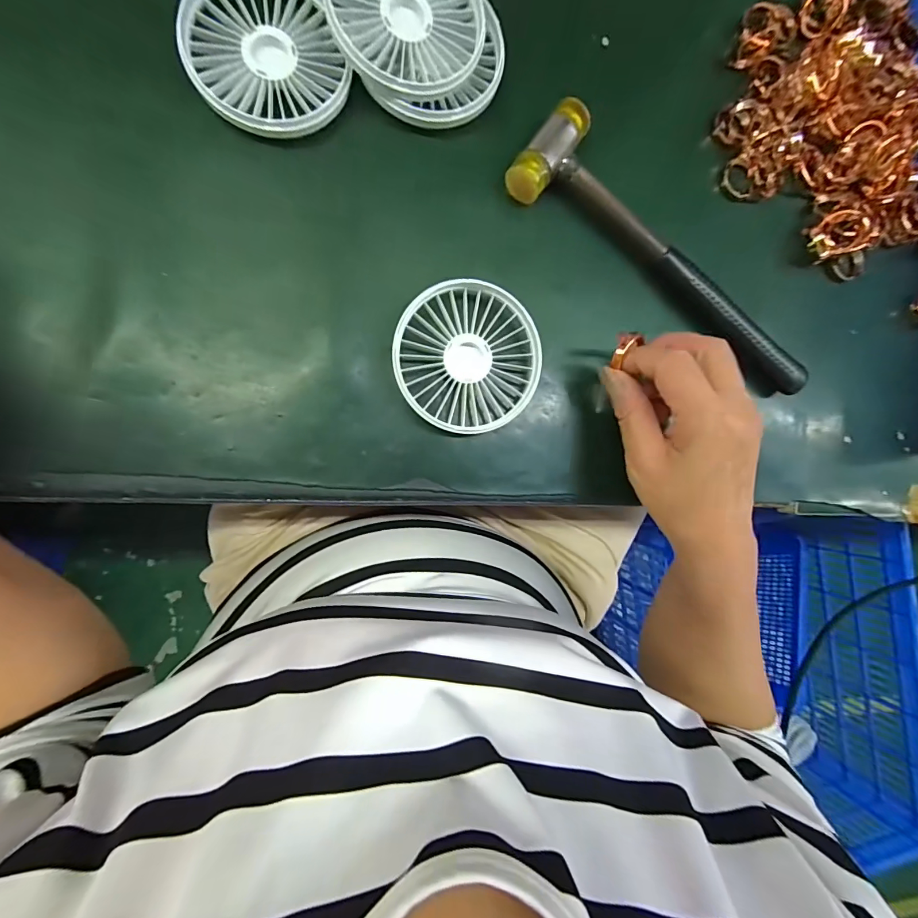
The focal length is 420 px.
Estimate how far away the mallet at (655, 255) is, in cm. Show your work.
Edges: (552, 110), (792, 394)
Real size ≈ 24.5 cm
Size in the image = √((792 − 552)² + (394 − 110)²) = 372 px
Distance from the camera = focal length × real size ÷ size in the image = 420 × 24.5 ÷ 372 = 27.7 cm
